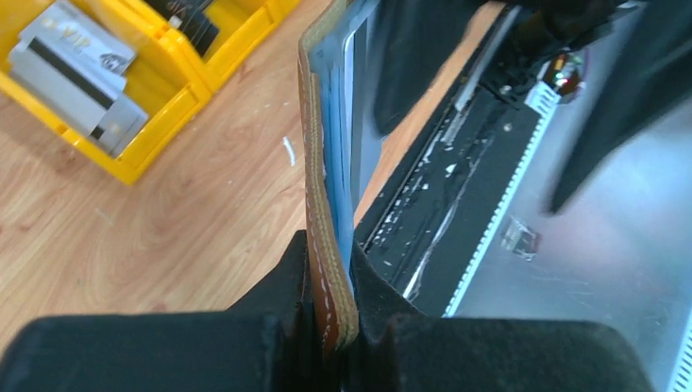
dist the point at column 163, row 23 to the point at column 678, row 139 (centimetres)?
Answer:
75 centimetres
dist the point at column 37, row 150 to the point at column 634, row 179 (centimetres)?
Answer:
75 centimetres
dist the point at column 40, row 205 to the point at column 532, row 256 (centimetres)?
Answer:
55 centimetres
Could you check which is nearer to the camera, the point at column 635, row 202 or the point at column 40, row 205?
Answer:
the point at column 40, row 205
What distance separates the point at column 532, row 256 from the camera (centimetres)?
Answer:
53 centimetres
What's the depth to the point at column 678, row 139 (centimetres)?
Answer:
65 centimetres
